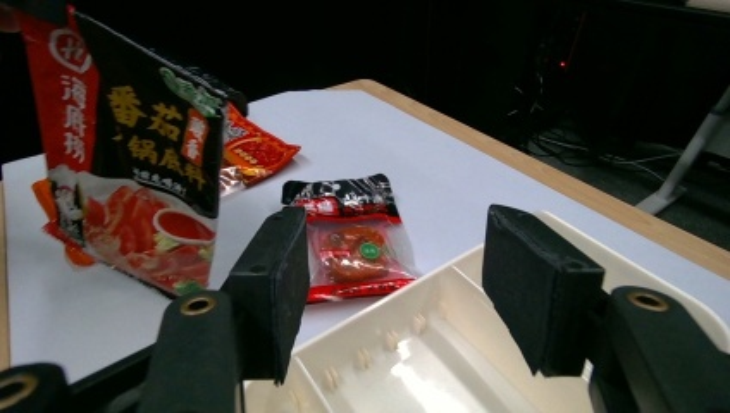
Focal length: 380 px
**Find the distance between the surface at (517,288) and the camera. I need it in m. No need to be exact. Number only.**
0.08

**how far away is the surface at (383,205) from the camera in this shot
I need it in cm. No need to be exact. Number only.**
39

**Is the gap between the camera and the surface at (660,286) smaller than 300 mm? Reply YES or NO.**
YES

